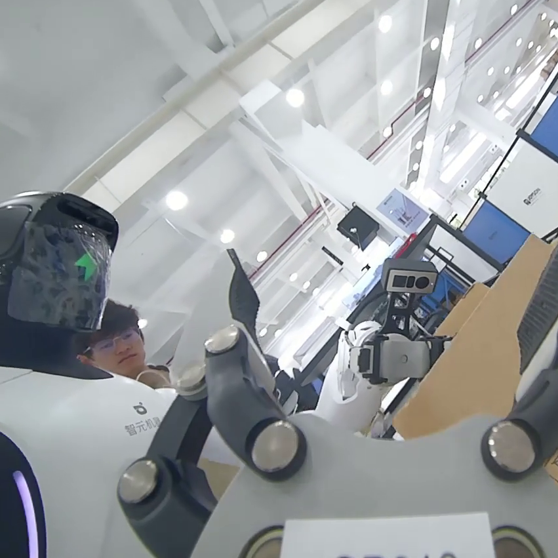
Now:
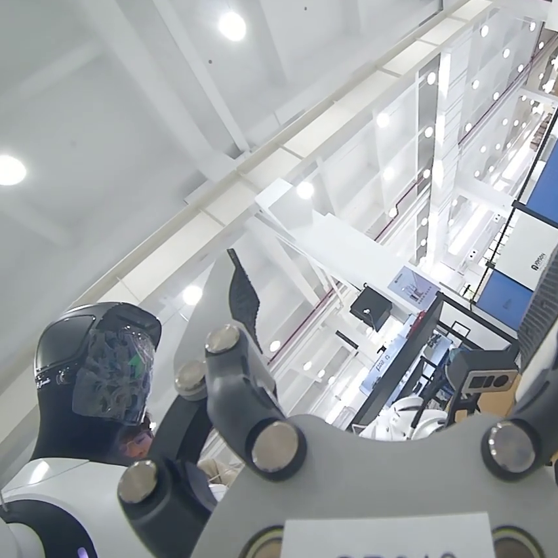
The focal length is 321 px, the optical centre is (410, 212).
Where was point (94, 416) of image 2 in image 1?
[37, 321]
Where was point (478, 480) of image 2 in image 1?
on the gripper
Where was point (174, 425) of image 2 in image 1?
on the gripper
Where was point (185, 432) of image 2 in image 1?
on the gripper
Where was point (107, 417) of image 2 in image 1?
[52, 323]
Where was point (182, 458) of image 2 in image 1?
on the gripper
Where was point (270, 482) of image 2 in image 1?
on the gripper
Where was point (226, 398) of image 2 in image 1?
on the gripper
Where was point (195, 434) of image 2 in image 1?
on the gripper
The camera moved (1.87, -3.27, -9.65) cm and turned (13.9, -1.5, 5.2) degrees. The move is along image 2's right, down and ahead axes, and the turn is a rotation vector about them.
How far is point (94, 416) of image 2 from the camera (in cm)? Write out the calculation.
Same point in image 1: (37, 321)
Lens distortion: too large to triangulate
Depth: about 40.8 cm
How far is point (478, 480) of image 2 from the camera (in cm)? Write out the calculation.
Same point in image 1: it moves with the camera, so can't triangulate
Depth: about 5.3 cm
